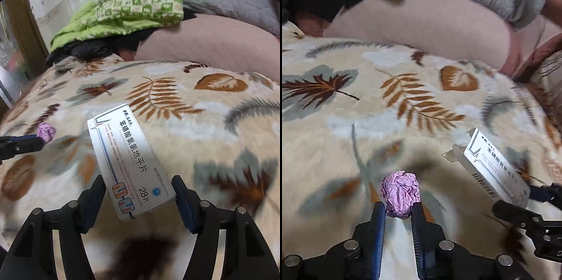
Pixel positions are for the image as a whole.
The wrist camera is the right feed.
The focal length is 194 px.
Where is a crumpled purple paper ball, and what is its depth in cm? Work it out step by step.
Pixel: (400, 197)
Edges: (382, 200), (419, 189)
Span in pixels = sqrt((419 - 382)^2 + (200 - 189)^2) = 39 px
True span: about 2.5 cm
Distance from the camera = focal length * true span / span in pixels = 194 * 2.5 / 39 = 12.4 cm
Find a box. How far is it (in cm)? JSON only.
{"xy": [495, 173], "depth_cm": 17.4}
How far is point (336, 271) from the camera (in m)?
0.062
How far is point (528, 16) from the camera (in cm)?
49.8
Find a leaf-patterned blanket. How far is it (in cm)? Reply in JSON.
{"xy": [290, 135], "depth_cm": 20.1}
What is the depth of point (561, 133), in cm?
46.0
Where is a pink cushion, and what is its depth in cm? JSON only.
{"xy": [419, 31], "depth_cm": 45.1}
